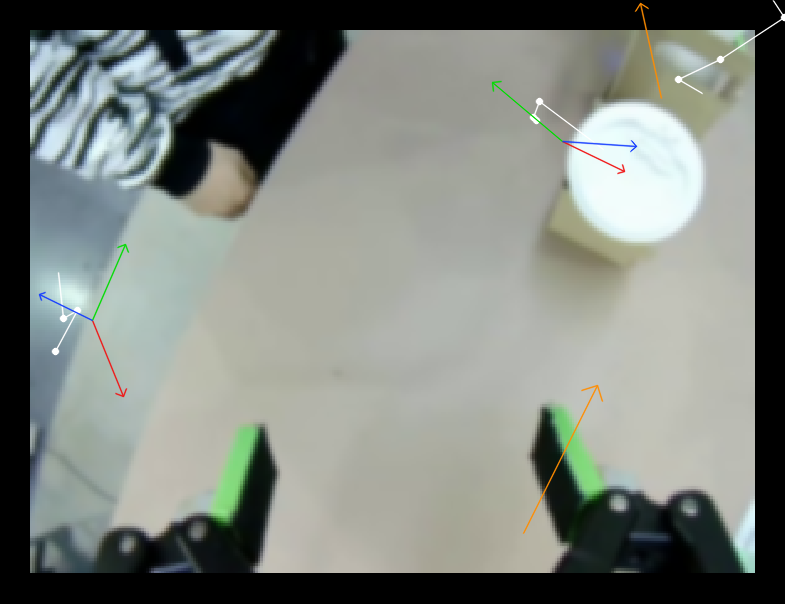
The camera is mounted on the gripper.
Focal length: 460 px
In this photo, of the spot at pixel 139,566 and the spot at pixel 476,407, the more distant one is the spot at pixel 476,407.
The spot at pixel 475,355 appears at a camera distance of 405 mm.
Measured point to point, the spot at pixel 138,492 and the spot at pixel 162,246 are 1311 mm apart.
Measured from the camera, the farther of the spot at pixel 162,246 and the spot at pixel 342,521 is the spot at pixel 162,246.
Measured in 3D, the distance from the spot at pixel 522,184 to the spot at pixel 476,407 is 217 mm.
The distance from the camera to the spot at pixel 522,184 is 429 mm.
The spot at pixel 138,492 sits 436 mm from the camera.
